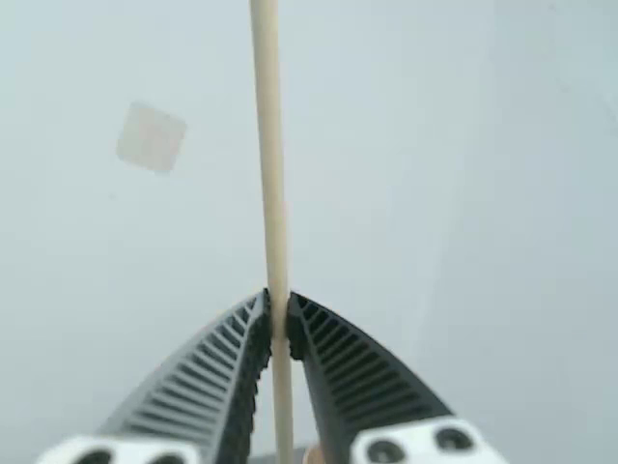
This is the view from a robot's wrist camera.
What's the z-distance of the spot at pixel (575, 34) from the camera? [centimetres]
63.8 cm.
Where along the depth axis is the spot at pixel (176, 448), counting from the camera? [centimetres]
7.2 cm, roughly.
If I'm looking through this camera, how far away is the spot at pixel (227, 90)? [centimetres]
47.6 cm.
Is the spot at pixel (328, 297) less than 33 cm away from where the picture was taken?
no
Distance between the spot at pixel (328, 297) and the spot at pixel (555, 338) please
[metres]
That's roughly 0.331 m.
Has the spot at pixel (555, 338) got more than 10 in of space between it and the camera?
yes
